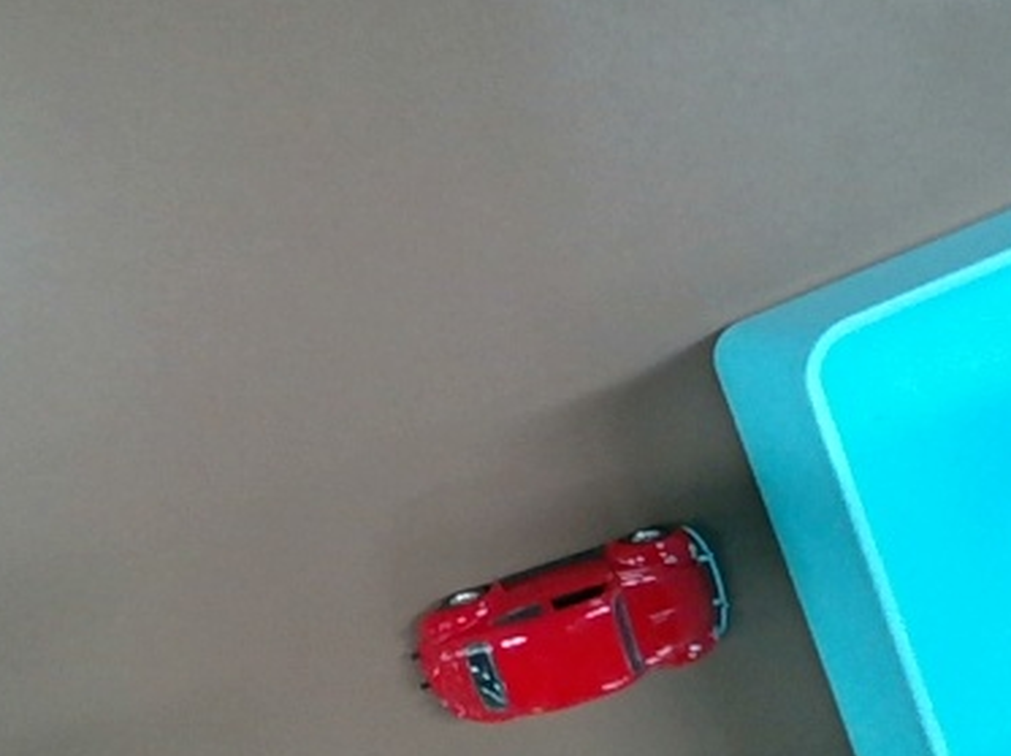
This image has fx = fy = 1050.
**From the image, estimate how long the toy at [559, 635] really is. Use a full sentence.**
At full length, the toy at [559, 635] measures close to 112 millimeters.

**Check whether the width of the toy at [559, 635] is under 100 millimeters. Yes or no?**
Yes.

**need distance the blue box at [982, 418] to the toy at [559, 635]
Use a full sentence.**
Going straight from the blue box at [982, 418] to the toy at [559, 635] covers 176 millimeters.

